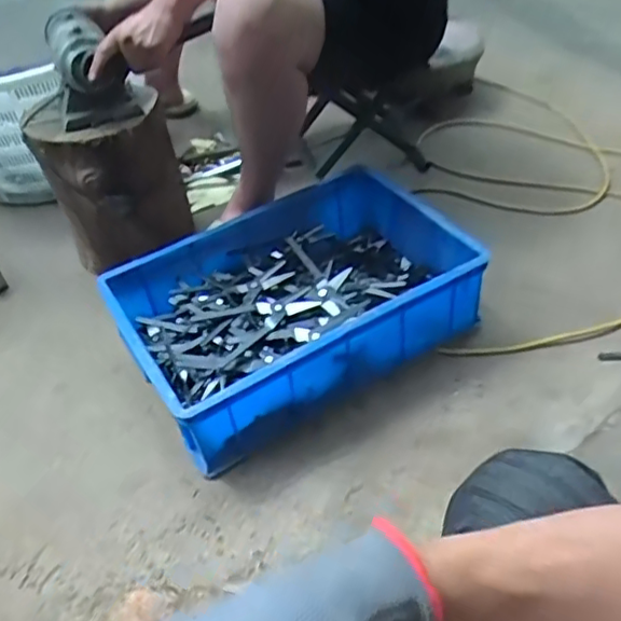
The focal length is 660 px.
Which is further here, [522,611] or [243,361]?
[243,361]

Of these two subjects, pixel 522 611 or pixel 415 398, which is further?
pixel 415 398

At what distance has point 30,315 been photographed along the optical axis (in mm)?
1245

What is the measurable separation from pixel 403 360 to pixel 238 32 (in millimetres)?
516

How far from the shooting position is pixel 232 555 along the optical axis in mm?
840

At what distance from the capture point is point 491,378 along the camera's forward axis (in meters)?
0.994

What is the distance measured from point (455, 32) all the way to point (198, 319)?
82.1cm

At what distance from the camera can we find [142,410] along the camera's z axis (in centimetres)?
100.3

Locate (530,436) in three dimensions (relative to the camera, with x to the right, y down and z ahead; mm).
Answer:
(307, 175, 921)

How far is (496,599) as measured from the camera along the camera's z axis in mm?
275

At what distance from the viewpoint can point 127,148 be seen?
106.6 cm

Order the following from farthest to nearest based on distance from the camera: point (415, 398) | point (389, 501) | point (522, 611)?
1. point (415, 398)
2. point (389, 501)
3. point (522, 611)

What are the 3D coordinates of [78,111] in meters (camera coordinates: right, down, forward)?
(-0.373, -0.320, 1.062)

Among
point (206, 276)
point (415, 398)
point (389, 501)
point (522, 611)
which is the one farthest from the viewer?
point (206, 276)

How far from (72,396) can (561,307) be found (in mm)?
833

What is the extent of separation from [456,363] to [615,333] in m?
0.251

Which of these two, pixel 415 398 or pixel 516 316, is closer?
pixel 415 398

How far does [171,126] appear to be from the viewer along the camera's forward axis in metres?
1.614

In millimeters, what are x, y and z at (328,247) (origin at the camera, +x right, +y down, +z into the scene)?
(31, -109, 1146)

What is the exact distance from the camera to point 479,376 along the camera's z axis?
100.2cm

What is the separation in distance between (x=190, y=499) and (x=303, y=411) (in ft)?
0.642

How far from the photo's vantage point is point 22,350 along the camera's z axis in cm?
116.4

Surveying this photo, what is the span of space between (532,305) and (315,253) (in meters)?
0.386
